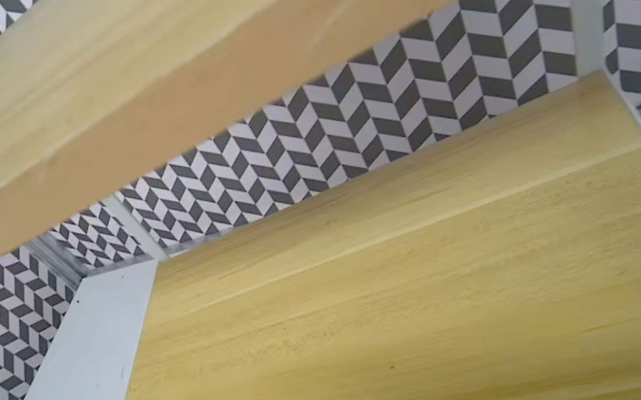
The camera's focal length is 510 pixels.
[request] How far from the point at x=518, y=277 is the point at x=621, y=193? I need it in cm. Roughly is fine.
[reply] 5
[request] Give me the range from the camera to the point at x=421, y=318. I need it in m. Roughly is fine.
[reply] 0.25
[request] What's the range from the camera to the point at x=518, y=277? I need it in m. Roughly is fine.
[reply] 0.24
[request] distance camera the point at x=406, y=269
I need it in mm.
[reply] 271
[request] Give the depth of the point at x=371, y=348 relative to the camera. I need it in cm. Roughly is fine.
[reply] 25
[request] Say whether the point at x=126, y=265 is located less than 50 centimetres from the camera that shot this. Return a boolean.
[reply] false
